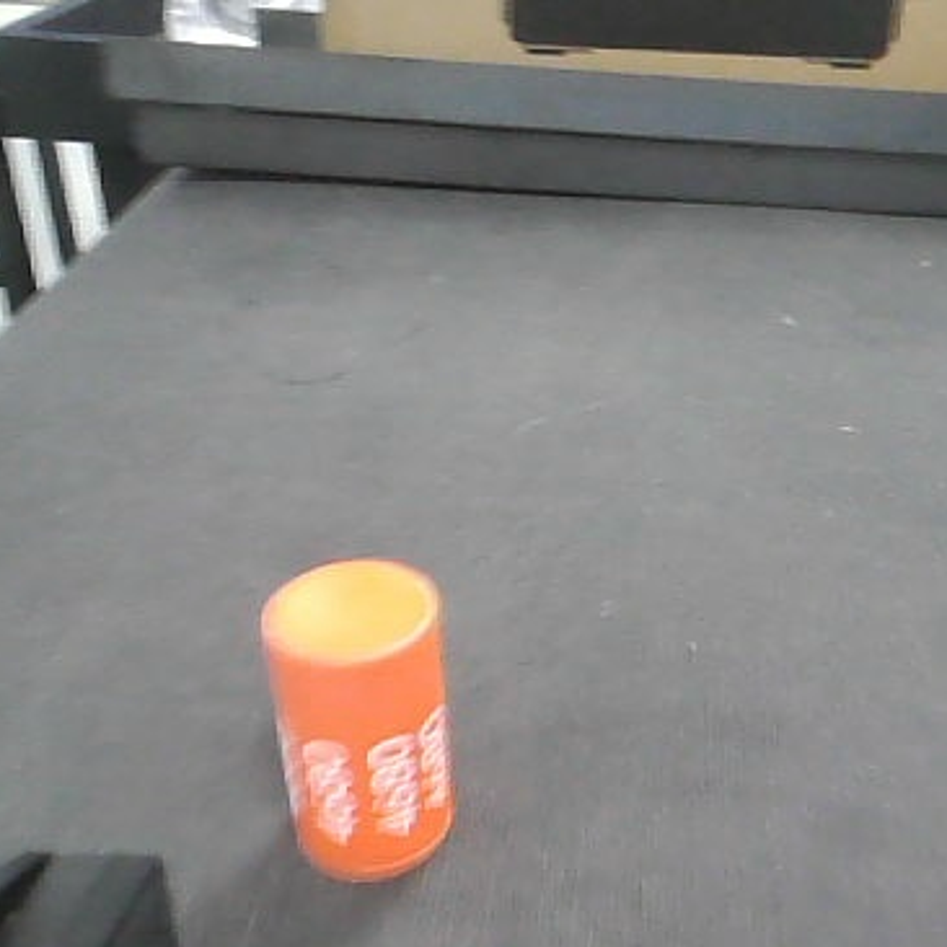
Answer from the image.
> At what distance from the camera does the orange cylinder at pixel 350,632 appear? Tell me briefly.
12.9 inches, roughly.
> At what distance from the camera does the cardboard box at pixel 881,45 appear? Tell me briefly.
30.9 inches, roughly.
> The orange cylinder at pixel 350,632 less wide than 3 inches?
yes
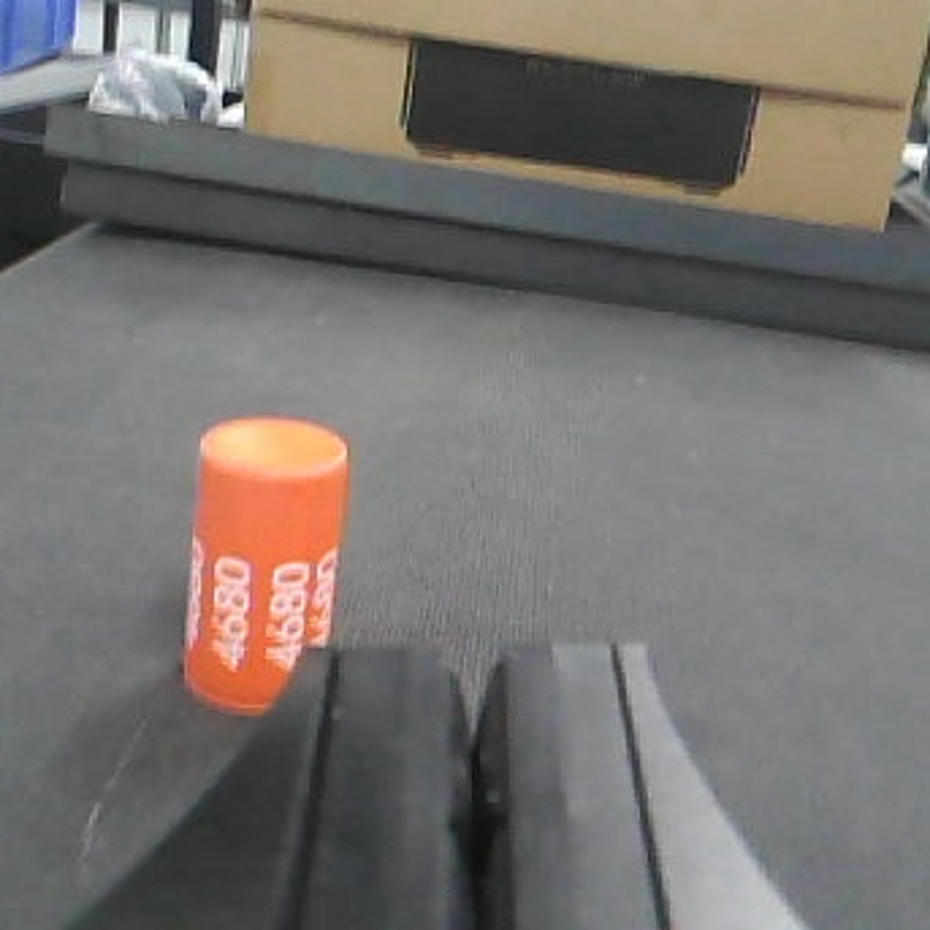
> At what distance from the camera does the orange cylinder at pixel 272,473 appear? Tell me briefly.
15.1 inches, roughly.
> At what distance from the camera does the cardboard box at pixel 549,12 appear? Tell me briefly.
35.2 inches, roughly.
